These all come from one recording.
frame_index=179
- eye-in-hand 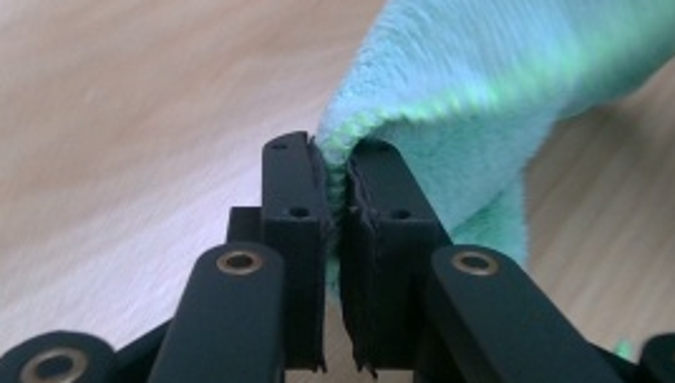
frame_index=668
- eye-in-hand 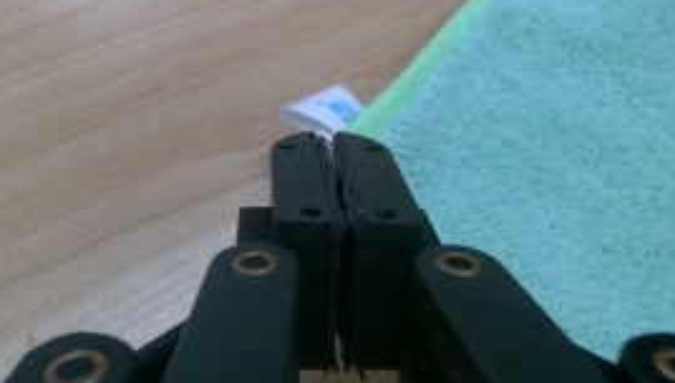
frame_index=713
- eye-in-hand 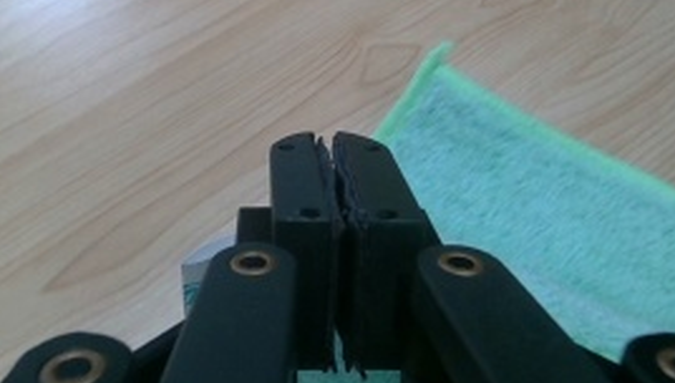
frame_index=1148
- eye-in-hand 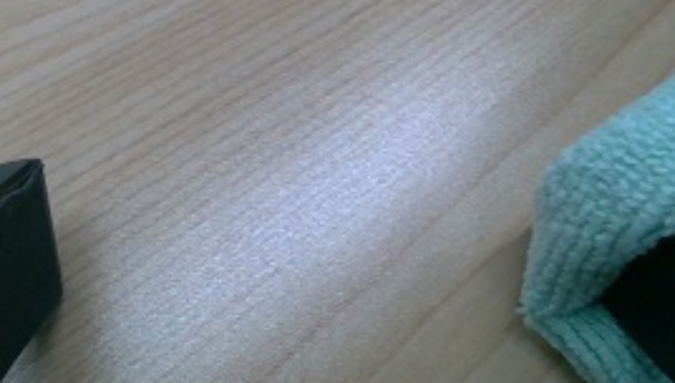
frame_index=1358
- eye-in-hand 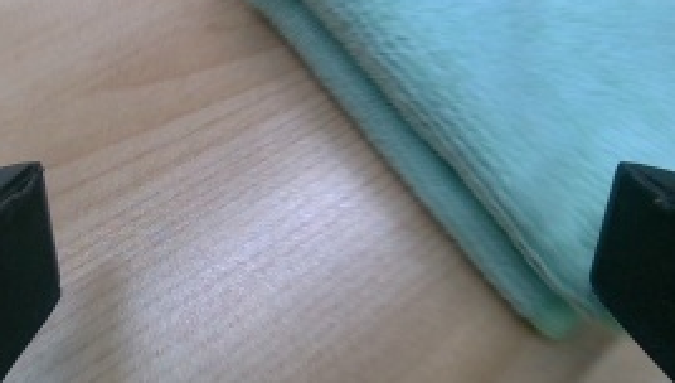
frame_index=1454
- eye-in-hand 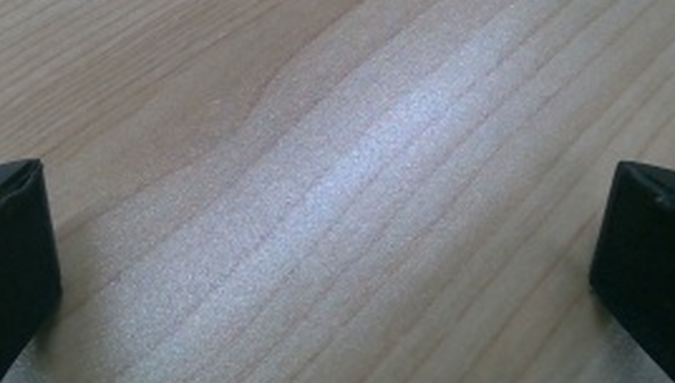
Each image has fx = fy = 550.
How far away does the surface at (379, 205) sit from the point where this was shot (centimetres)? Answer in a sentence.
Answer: The z-distance from the camera to the surface at (379, 205) is 10.3 centimeters.
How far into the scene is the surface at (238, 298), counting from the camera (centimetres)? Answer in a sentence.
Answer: Seen from the camera, the surface at (238, 298) lies at a depth of 9.4 centimeters.
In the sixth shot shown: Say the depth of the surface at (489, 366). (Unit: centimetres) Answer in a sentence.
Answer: Looking through the camera, the surface at (489, 366) is about 9.4 centimeters away.
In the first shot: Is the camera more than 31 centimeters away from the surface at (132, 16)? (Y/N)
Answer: N.
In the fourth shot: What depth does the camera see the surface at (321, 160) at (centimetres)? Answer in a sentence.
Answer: The surface at (321, 160) appears at a camera distance of 10.6 centimeters.
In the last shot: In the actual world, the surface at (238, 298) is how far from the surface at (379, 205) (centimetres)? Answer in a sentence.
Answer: The 3D distance between the surface at (238, 298) and the surface at (379, 205) comes to 3.1 centimeters.
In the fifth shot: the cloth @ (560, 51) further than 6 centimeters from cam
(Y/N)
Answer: Y.
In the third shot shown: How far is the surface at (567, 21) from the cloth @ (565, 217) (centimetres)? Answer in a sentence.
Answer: The Euclidean distance from the surface at (567, 21) to the cloth @ (565, 217) measures 9.4 centimeters.
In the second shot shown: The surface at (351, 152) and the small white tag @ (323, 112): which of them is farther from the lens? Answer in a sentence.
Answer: Depth comparison of the surface at (351, 152) and the small white tag @ (323, 112): the farther is the small white tag @ (323, 112).
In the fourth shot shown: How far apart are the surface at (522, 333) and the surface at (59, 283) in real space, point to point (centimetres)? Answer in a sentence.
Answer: The real-world distance between the surface at (522, 333) and the surface at (59, 283) is approximately 8.0 centimeters.
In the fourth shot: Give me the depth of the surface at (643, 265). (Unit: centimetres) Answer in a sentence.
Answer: The range from the camera to the surface at (643, 265) is 8.0 centimeters.
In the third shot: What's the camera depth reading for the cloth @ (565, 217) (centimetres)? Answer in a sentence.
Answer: The cloth @ (565, 217) sits 18.5 centimeters from the camera.
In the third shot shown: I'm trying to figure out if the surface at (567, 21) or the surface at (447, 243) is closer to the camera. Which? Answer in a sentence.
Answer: Of the surface at (567, 21) and the surface at (447, 243), the shallower in depth is the surface at (447, 243).
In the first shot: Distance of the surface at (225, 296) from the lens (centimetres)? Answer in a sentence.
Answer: From where the picture was taken, the surface at (225, 296) is about 6.8 centimeters away.
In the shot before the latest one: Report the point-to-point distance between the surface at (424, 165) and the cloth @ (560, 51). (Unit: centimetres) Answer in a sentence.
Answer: The distance separating the surface at (424, 165) and the cloth @ (560, 51) is roughly 4.0 centimeters.
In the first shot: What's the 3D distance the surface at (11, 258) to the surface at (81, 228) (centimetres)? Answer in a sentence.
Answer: distance from the surface at (11, 258) to the surface at (81, 228) is roughly 2.0 centimeters
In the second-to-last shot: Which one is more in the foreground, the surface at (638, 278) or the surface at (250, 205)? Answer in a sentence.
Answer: Of the surface at (638, 278) and the surface at (250, 205), the lower depth value goes to the surface at (638, 278).
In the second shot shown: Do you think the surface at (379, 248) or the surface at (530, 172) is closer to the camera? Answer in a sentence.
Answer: Of the surface at (379, 248) and the surface at (530, 172), the shallower in depth is the surface at (379, 248).
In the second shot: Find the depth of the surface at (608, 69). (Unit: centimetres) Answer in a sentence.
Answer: The picture puts the surface at (608, 69) at a depth of 19.6 centimeters.
